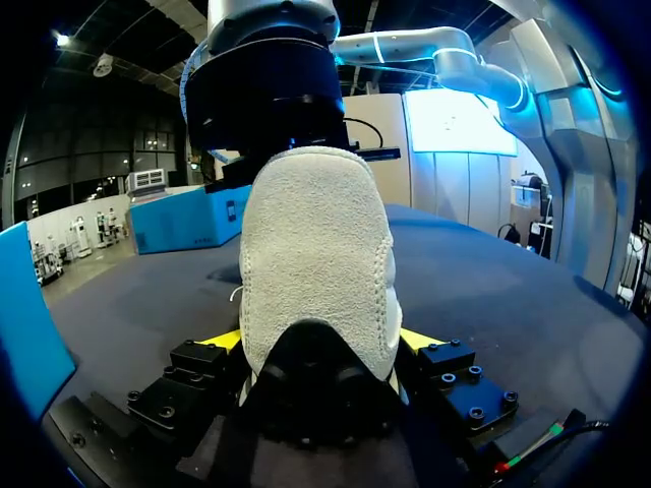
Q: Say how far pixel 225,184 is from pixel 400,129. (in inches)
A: 91.5 inches
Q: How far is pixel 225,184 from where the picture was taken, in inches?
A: 5.3 inches
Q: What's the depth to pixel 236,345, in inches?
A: 3.5 inches
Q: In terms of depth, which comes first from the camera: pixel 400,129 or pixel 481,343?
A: pixel 481,343
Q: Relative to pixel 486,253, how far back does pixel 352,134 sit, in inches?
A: 69.7 inches
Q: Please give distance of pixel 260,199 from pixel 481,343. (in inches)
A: 6.9 inches
